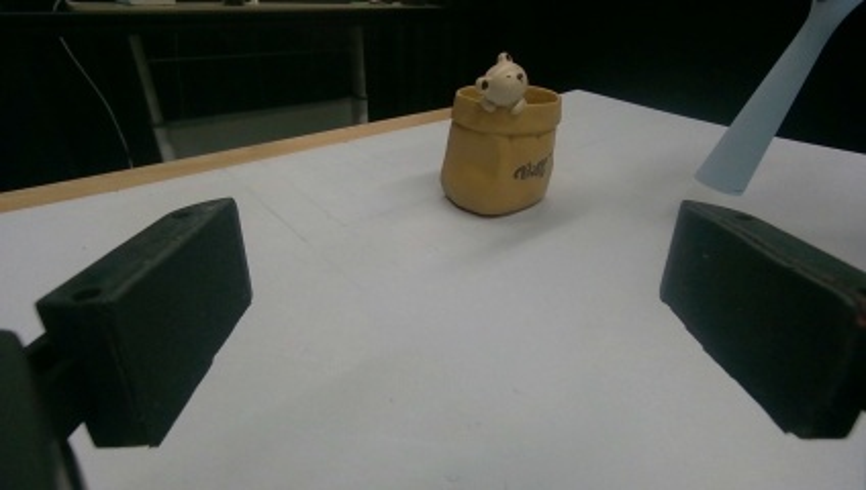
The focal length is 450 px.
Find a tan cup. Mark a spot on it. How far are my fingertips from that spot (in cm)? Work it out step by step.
Where the fingertips would meet: pixel (453, 226), depth ≈ 10.8 cm
Tan cup: pixel (497, 168), depth ≈ 29.7 cm
Ahead = object depth − fingertip depth = 29.7 − 10.8 = 18.9 cm
Right of the fingertips ≈ 3.8 cm
Down from the fingertips ≈ -4.7 cm
Total distance = √(ahead² + right² + down²) = √(18.9² + 3.8² + (-4.7)²) = 19.8 cm
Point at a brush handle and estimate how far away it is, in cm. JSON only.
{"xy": [726, 172], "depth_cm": 27.5}
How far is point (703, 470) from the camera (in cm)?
15.8
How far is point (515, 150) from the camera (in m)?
0.294
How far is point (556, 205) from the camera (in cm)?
34.0
